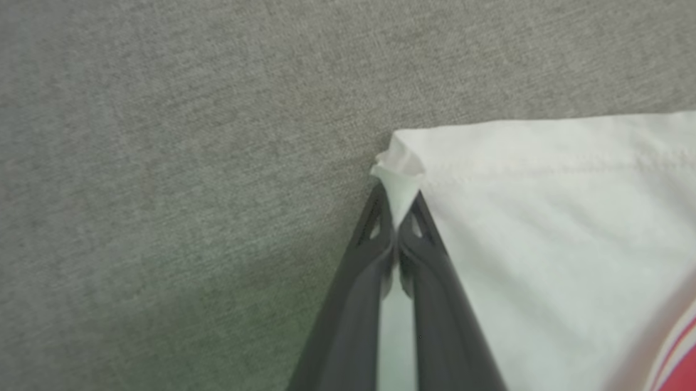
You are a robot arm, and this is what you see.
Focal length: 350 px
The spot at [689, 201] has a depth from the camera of 0.10 m.
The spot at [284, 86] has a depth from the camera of 0.10 m.
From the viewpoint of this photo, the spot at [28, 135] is 0.10 m away.
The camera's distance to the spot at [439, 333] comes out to 0.06 m.
